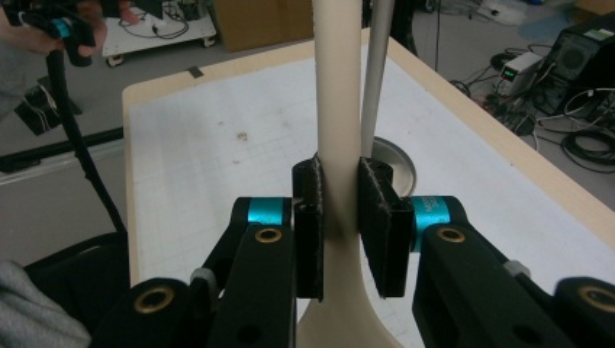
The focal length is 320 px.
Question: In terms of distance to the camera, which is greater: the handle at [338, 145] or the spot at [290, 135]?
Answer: The spot at [290, 135].

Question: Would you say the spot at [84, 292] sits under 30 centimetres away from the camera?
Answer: No.

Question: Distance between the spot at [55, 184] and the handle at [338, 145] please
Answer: Around 155.6 centimetres.

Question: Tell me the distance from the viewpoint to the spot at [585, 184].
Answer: Around 122.5 centimetres.

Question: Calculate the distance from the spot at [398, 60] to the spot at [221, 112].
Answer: Around 36.9 centimetres.

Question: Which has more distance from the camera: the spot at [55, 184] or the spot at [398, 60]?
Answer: The spot at [55, 184].

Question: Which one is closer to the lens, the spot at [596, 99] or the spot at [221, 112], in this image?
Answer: The spot at [221, 112].

